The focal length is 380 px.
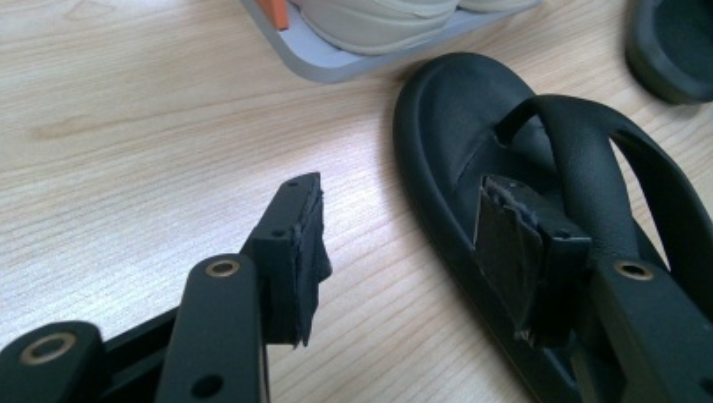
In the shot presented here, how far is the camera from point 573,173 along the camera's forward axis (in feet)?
0.520

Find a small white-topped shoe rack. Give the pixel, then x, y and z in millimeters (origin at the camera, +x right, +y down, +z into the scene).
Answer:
(342, 67), at (-7, -70, 199)

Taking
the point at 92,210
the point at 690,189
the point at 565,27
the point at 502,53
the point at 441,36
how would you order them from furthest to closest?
the point at 565,27, the point at 502,53, the point at 441,36, the point at 690,189, the point at 92,210

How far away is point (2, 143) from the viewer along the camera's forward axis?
14.7 centimetres

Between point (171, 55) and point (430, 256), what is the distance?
15.8 cm

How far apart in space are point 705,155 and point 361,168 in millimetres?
289

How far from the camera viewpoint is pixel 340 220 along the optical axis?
6.99 inches

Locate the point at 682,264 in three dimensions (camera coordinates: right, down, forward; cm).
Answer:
(15.9, 3.1, 18.3)

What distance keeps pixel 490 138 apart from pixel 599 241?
7.8 centimetres

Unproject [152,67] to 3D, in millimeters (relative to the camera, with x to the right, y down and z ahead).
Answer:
(-95, -62, 178)

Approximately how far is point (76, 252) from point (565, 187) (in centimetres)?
19.4

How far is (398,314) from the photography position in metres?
0.169

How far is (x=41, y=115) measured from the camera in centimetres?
15.5

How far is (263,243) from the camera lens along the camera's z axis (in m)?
0.076

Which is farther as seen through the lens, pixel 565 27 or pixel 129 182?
pixel 565 27

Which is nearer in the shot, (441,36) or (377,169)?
(377,169)

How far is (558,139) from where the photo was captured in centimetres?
16.5

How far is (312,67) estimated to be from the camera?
0.638 ft
